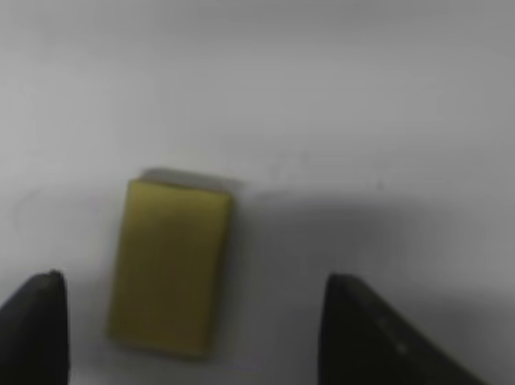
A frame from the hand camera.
grip width for the eraser at [170, 267]: 2.2 cm
the eraser at [170, 267] distance from viewpoint: 13.4 cm
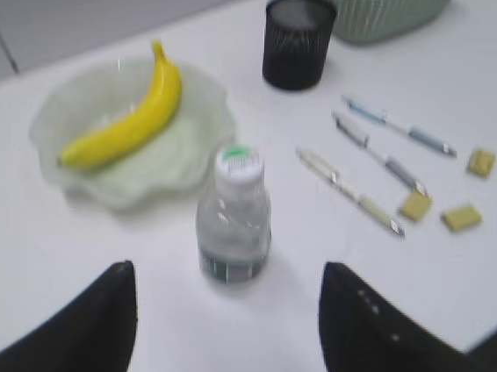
grip width for the bottle at [234, 216]: 5.4 cm
the bottle at [234, 216] distance from viewpoint: 29.4 cm
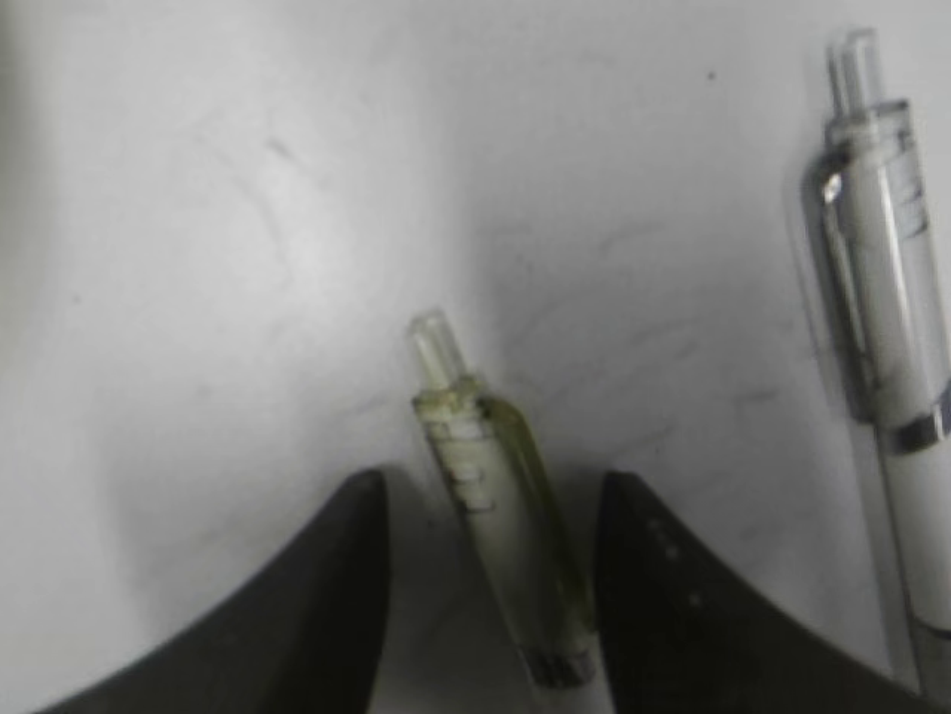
grip width for the pen at [498, 512]: 1.5 cm
the pen at [498, 512] distance from viewpoint: 11.5 cm
